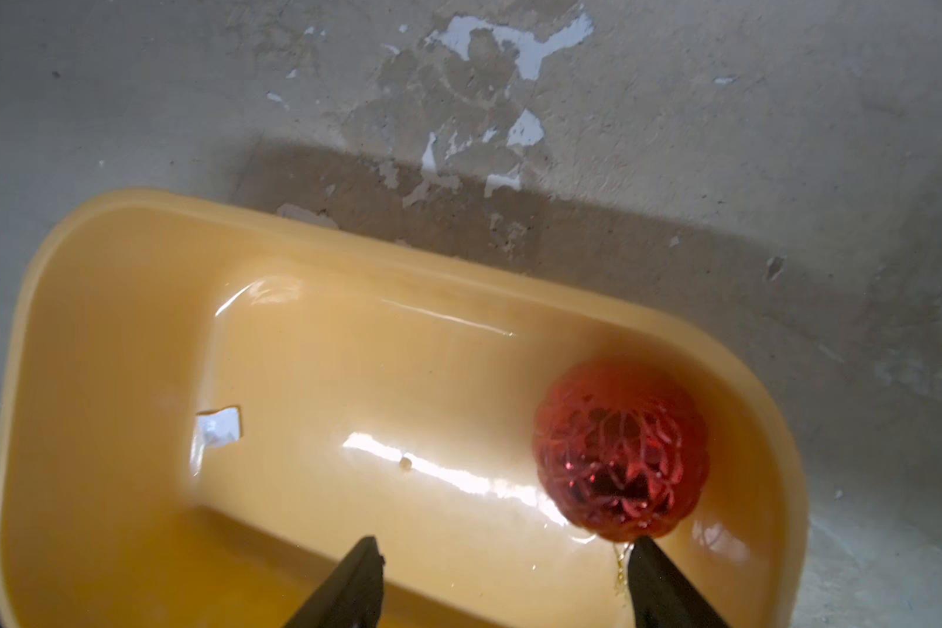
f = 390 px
Prompt: Please say distance from gripper finger tip until the faceted red ornament near 621,458. Use centimetres. Roughly is fine. Leave out the unit.
Response: 4

Prompt: Along the tool's pointing axis, how far past the tip is the shallow yellow plastic tray near 383,356 (centimetres)? Roughly is fine. Leave out the unit.
Response: 9

Prompt: Should the end effector go left or right so it's aligned with the shallow yellow plastic tray near 383,356?
Response: left

